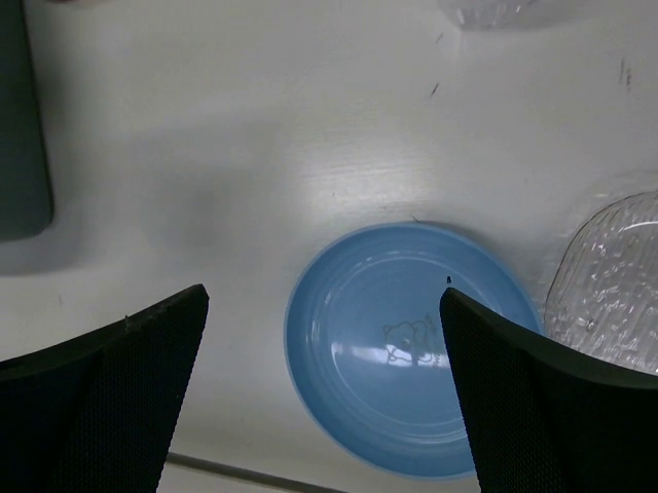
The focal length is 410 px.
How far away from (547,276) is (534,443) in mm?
231

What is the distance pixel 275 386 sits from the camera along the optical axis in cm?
37.7

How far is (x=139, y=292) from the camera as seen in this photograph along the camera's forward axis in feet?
1.393

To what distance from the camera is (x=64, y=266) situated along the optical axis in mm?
462

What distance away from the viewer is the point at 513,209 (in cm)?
28.4

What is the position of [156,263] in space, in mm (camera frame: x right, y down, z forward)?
(-185, 20, 411)

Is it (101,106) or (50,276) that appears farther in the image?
(50,276)

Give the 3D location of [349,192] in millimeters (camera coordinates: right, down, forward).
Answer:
(9, -41, 327)

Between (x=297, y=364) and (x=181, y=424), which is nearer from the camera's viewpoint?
(x=297, y=364)

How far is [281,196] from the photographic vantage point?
35.0 cm

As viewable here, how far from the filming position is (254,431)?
1.288ft

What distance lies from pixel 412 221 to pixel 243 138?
0.166 meters

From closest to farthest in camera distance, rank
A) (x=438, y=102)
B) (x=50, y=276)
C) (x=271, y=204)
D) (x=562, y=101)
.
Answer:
(x=562, y=101) < (x=438, y=102) < (x=271, y=204) < (x=50, y=276)

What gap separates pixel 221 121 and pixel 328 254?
0.158m

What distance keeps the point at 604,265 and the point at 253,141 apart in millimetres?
286

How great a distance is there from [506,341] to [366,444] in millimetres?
280

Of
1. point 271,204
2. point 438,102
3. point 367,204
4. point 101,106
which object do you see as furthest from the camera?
point 101,106

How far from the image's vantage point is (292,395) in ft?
1.217

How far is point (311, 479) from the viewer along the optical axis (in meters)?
0.374

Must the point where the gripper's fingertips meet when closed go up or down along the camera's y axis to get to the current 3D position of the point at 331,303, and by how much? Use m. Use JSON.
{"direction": "down", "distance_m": 0.031}

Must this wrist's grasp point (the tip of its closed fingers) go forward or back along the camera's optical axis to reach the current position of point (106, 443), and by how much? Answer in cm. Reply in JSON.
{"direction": "back", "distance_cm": 6.4}

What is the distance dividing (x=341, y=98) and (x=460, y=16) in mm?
101

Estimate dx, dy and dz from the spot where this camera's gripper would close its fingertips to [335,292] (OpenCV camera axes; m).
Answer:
(0.004, 0.021, 0.187)

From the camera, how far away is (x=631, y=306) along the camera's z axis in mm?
264

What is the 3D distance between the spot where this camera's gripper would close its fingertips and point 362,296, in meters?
0.183

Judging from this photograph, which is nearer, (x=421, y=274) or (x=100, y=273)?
(x=421, y=274)

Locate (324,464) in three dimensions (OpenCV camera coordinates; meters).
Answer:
(-0.013, 0.203, 0.367)
